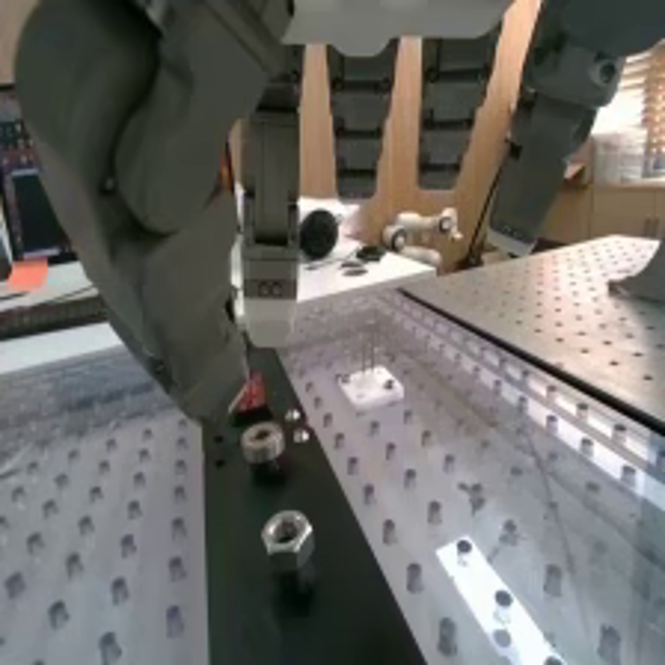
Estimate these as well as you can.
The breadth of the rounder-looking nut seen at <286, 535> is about 2 cm.
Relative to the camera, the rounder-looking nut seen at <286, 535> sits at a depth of 17 cm.
